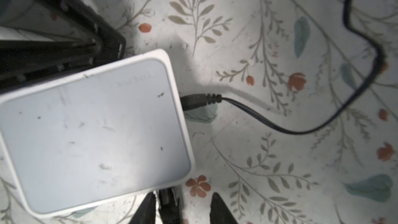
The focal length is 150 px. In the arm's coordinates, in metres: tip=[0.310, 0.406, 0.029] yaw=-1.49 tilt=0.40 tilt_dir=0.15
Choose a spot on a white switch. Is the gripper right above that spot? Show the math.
White switch: at (92, 131)
Going straight down, the gripper lands at: (182, 186)
Gap right in the picture ≈ -0.048 m
Gap up in the picture ≈ 0.041 m
Picture right, in the arm's axes = (cos(yaw), sin(yaw)) = (cos(-1.49), sin(-1.49)) = (0.081, -0.997)
Picture up, in the arm's axes = (-sin(yaw), cos(yaw)) = (0.997, 0.081)
Move = gap right · picture right + gap up · picture up = -0.048 · (0.081, -0.997) + 0.041 · (0.997, 0.081) = (0.037, 0.051) m
Target = tip + move = (0.310, 0.406) + (0.037, 0.051) = (0.347, 0.457) m
Distance to move = √(0.037² + 0.051²) = 0.063 m
Lined up (within 0.02 m)? 0.063 ≥ 0.02, so no
